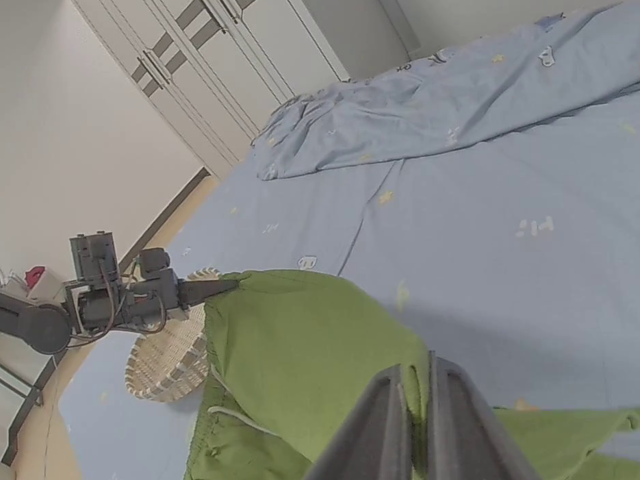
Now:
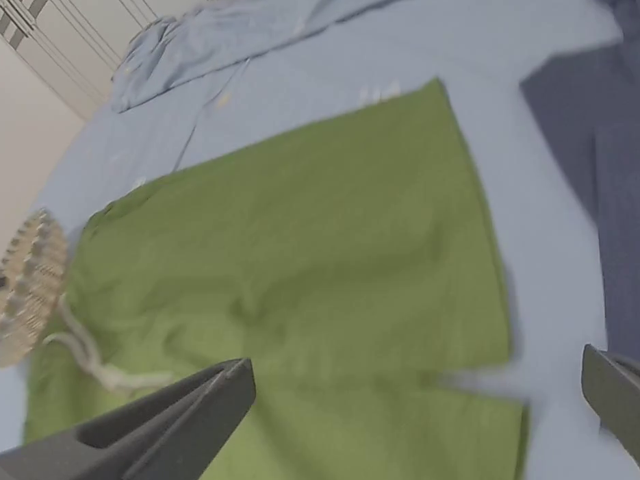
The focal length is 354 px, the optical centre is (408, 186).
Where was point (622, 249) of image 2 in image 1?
out of view
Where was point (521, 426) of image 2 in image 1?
out of view
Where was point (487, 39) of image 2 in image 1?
[621, 183]
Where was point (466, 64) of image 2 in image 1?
[605, 206]
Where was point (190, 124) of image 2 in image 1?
[353, 215]
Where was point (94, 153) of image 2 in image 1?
[242, 214]
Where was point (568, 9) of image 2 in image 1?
out of view
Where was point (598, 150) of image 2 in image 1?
out of view
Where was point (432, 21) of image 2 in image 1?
[572, 155]
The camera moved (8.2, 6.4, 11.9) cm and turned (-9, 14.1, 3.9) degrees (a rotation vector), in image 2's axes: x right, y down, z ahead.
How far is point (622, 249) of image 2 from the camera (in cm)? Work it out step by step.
Same point in image 1: out of view, so can't triangulate
Depth: about 17.7 cm
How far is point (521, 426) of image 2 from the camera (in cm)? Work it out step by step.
Same point in image 1: out of view, so can't triangulate
Depth: about 14.3 cm
